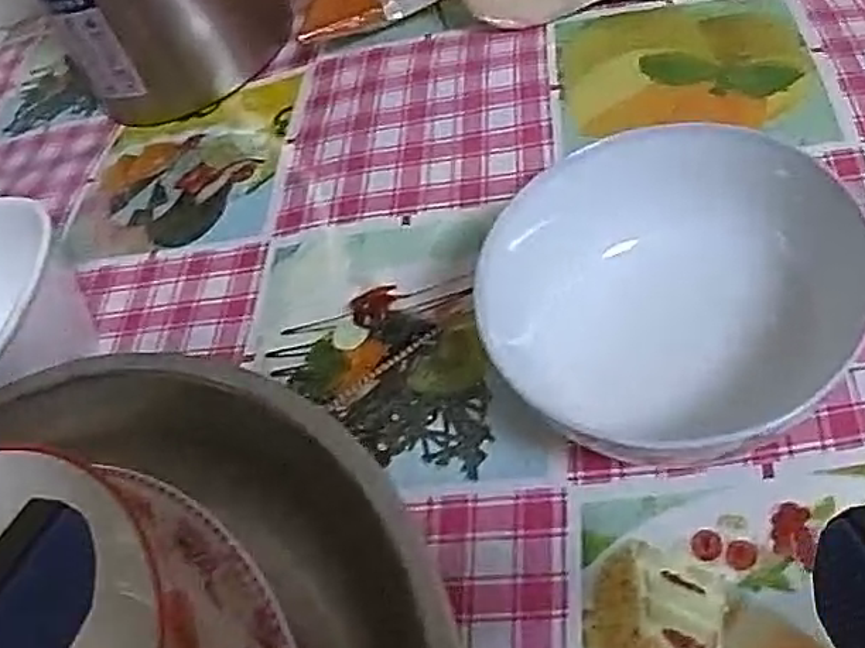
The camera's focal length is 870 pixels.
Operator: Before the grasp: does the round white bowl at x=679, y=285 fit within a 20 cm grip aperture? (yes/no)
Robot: yes
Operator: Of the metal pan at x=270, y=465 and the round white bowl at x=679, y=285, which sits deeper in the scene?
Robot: Of the metal pan at x=270, y=465 and the round white bowl at x=679, y=285, the more distant from the viewpoint is the round white bowl.
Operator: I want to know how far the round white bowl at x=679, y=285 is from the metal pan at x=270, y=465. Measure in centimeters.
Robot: The 3D distance between the round white bowl at x=679, y=285 and the metal pan at x=270, y=465 comes to 13.7 cm.
